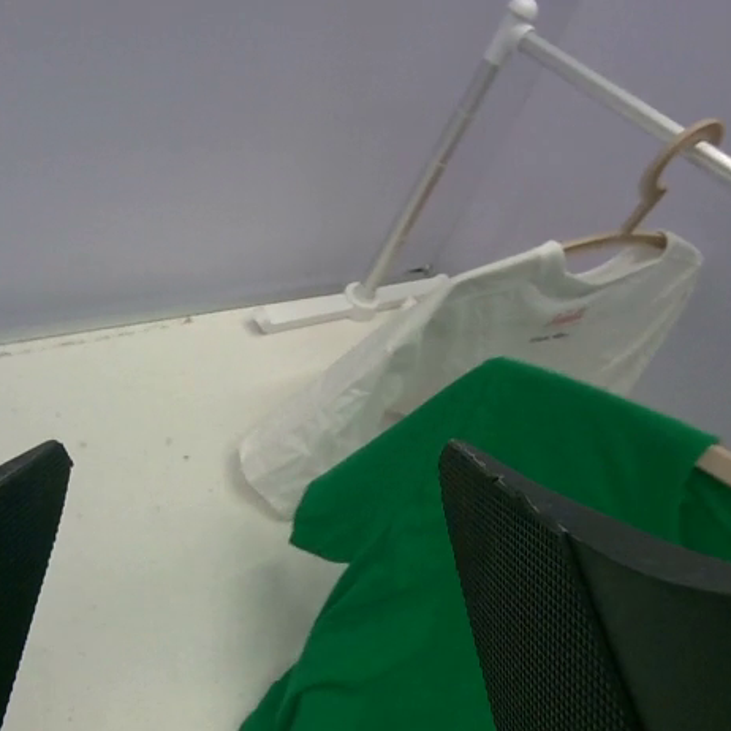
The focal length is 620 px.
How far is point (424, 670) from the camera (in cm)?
44.1
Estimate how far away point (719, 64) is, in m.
0.69
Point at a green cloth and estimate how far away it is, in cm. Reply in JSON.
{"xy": [385, 684], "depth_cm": 44.5}
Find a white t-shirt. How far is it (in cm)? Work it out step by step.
Position in the image: (592, 325)
Endpoints: (243, 440), (695, 275)
Span in pixels = sqrt((695 - 243)^2 + (440 - 275)^2) = 481 px
True span: about 56.4 cm
Distance from the camera = focal length * true span / span in pixels = 620 * 56.4 / 481 = 72.7 cm
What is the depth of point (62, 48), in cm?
54.0
